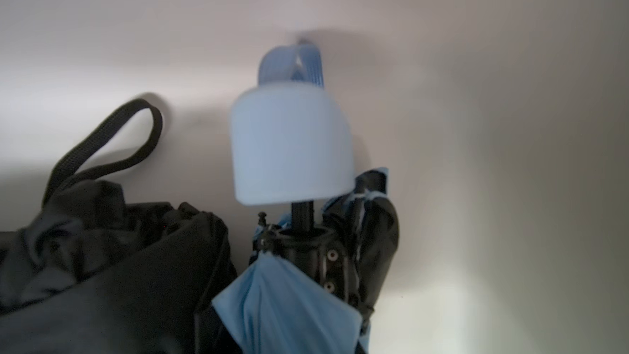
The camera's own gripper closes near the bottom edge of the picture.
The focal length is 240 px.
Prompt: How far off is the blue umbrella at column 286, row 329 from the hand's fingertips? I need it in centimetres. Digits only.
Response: 3.3

